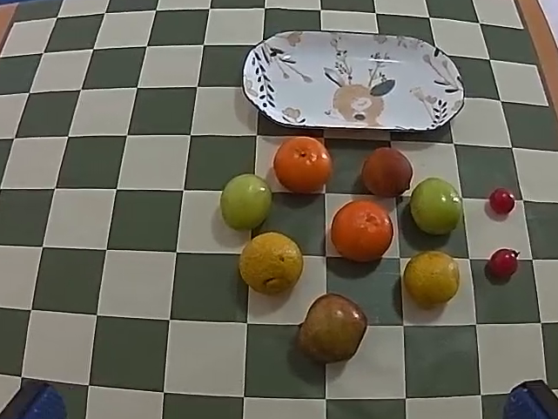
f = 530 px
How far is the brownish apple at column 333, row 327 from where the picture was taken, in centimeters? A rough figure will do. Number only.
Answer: 48
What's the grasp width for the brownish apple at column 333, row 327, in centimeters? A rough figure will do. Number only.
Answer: 6
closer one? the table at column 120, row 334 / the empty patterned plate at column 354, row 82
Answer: table
